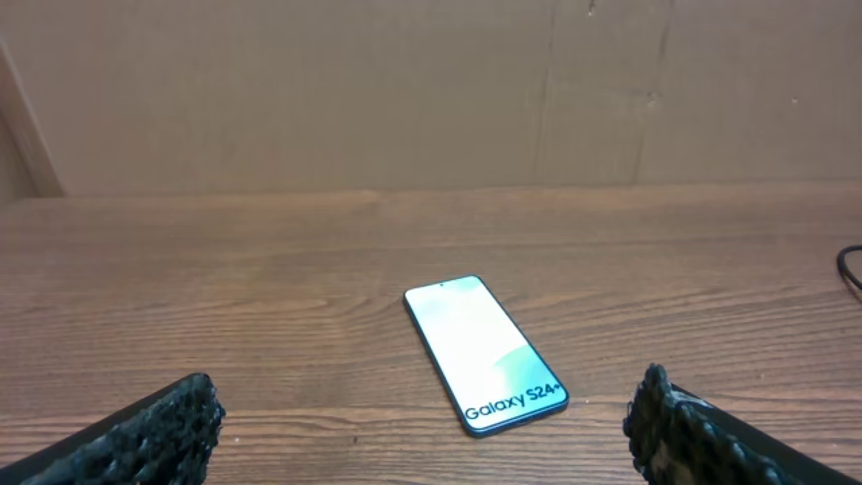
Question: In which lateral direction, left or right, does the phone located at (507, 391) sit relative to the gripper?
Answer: Right.

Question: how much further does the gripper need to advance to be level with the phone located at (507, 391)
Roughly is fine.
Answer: Roughly 152 mm.

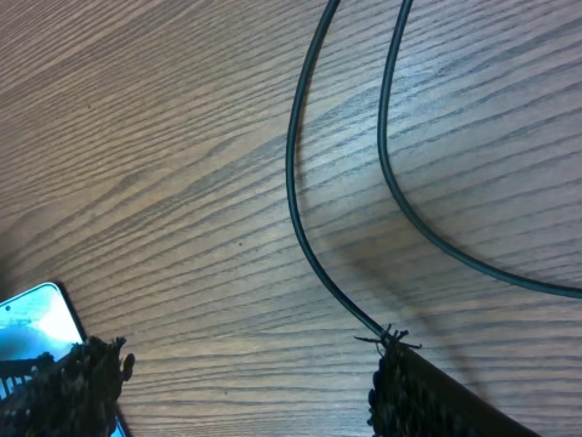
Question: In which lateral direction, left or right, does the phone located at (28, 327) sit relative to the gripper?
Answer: Left.

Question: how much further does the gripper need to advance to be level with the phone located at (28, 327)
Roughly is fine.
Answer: Roughly 169 mm.

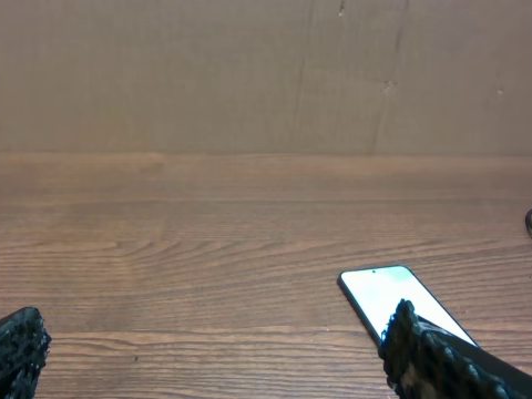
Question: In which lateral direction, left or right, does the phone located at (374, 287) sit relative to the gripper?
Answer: Right.

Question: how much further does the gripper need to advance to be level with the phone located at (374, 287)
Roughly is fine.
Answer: Roughly 197 mm.

